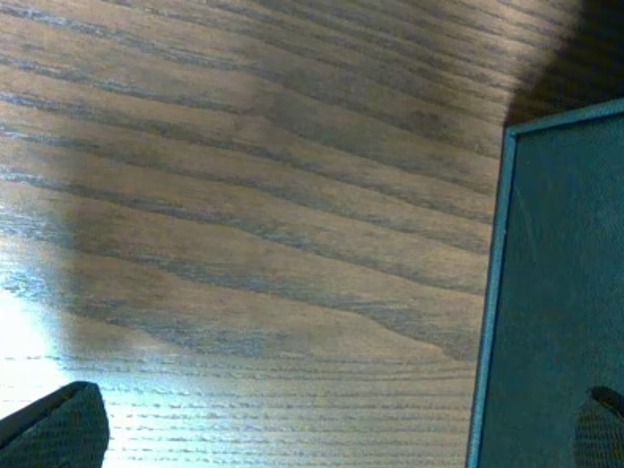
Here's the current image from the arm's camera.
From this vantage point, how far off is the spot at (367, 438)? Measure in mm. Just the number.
164

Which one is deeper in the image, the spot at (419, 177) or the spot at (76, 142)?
spot at (419, 177)

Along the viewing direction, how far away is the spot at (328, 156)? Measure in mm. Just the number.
155

